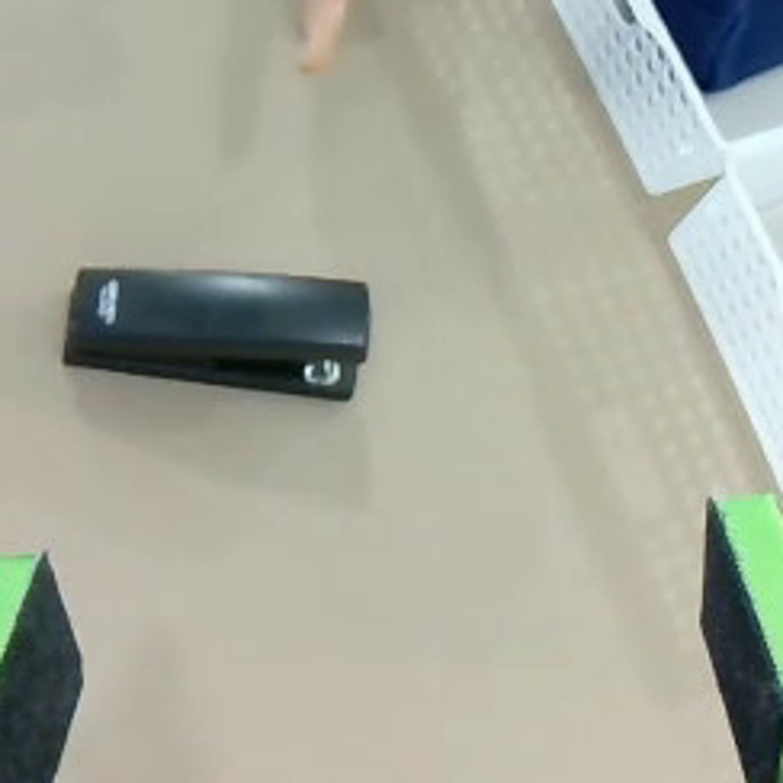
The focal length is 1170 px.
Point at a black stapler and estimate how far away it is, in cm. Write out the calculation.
Pixel: (216, 335)
Endpoints: (67, 310), (367, 343)
Apparent size = √((367 − 67)² + (343 − 310)²) = 302 px
True size ≈ 11.3 cm
Distance = focal length × true size / apparent size = 1170 × 11.3 / 302 = 43.8 cm
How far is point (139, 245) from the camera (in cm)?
48.6
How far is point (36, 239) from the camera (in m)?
0.47
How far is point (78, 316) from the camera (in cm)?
43.2
